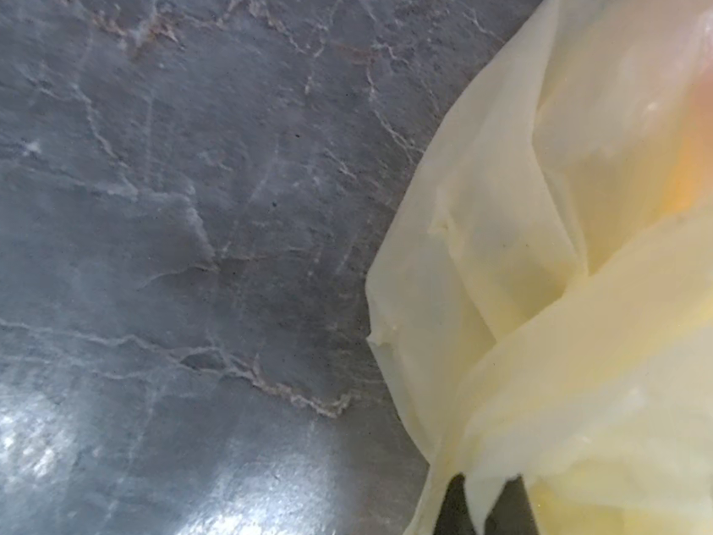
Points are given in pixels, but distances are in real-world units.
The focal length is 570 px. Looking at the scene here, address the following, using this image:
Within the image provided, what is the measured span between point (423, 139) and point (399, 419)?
0.198 feet

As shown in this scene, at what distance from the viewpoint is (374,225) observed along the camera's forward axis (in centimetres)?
12.9

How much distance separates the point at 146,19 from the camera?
0.375 ft

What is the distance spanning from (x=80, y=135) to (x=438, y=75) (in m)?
0.07

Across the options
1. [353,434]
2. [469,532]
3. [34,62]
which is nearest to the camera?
[469,532]

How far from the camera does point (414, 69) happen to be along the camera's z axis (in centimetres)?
12.5

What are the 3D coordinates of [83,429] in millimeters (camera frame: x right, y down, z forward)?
(-48, 27, 125)

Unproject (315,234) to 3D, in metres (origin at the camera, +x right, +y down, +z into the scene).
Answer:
(-0.007, -0.007, 0.127)

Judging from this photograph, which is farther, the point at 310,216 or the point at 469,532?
the point at 310,216

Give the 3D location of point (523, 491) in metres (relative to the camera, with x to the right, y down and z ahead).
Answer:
(0.026, 0.032, 0.088)

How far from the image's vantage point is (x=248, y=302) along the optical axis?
126 mm

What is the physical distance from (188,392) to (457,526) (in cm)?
6.5

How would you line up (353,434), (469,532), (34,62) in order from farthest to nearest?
(353,434)
(34,62)
(469,532)

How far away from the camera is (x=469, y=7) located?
0.12 m

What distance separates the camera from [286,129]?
0.12m

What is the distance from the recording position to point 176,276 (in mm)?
123

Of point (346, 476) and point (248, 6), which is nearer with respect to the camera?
point (248, 6)

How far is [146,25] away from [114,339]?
5.6 centimetres

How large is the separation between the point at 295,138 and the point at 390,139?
2.0 cm

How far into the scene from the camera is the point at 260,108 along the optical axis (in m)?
0.12

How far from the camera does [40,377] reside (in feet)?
0.40

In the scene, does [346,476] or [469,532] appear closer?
[469,532]
